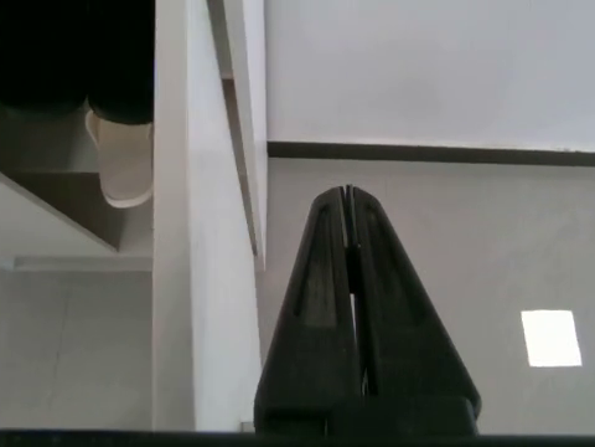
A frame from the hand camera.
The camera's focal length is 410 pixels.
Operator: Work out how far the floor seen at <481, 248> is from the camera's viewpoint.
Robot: 97.5 cm
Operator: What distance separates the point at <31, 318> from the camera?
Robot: 88.6 cm
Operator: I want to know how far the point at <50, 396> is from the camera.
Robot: 85.6 cm
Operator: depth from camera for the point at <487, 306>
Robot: 93.8 cm
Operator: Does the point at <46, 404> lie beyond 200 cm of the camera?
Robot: no
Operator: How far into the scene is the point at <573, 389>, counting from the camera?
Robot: 90.5 cm
